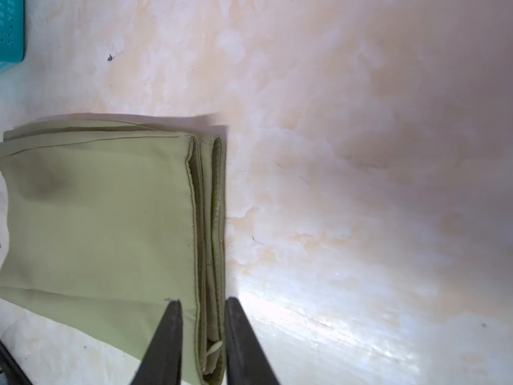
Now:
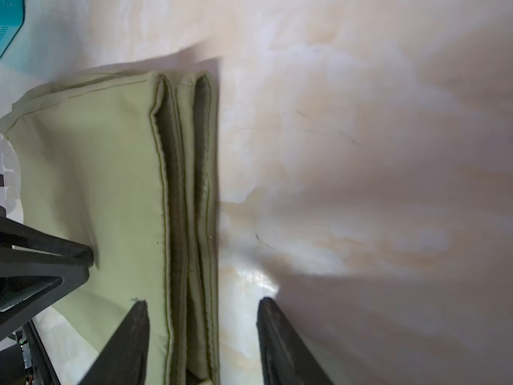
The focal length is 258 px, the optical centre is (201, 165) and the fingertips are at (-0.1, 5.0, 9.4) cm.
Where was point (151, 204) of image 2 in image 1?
[182, 219]
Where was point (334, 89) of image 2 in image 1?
[295, 153]
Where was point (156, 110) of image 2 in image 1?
[189, 159]
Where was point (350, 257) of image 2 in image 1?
[307, 244]
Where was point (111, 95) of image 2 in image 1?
[145, 142]
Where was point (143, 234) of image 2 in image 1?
[173, 240]
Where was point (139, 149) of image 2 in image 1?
[168, 182]
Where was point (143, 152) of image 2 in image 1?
[173, 184]
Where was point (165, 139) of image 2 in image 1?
[194, 177]
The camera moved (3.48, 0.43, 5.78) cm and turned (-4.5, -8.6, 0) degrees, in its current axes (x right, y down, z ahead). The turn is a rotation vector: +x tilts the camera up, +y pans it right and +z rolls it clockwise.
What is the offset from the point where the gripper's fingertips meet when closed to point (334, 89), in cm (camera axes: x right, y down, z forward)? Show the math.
Match in image 1: (295, 153)
Lens distortion: small
Without the rotation = (295, 153) rotated by (4.5, 8.6, 0) degrees = (343, 131)
Shift in y = 131 − 89 = 42 px
Pixels from centre = 131 − 165 = -34 px
Depth = (focal length × move down − pixels from centre × move ahead) ÷ shift = (258 × 0.43 − (-34) × 5.78) ÷ 42 = (110.94 − (-196.52)) ÷ 42 = 307.46 ÷ 42 = 7.3 cm
Right of the camera ≈ 3.8 cm
Down from the camera ≈ -2.0 cm
Offset = (right, down, depth) − fingertips = (3.8, -2.0, 7.3) − (-0.1, 5.0, 9.4) = (3.9, -7.0, -2.1) cm
Would the fingertips close on that exact spot? no
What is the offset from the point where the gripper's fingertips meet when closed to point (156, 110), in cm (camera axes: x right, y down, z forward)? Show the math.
Match in image 1: (189, 159)
Lens distortion: small
Without the rotation = (189, 159) rotated by (4.5, 8.6, 0) degrees = (228, 139)
Shift in x = 228 − 156 = 72 px
Pixels from centre = 228 − 201 = 27 px
Depth = (focal length × move right − pixels from centre × move ahead) ÷ shift = (258 × 3.48 − 27 × 5.78) ÷ 72 = (897.84 − 156.06) ÷ 72 = 741.78 ÷ 72 = 10.3 cm
Right of the camera ≈ -1.8 cm
Down from the camera ≈ -2.0 cm
Offset = (right, down, depth) − fingertips = (-1.8, -2.0, 10.3) − (-0.1, 5.0, 9.4) = (-1.7, -7.0, 0.9) cm
Would the fingertips close on that exact spot? no
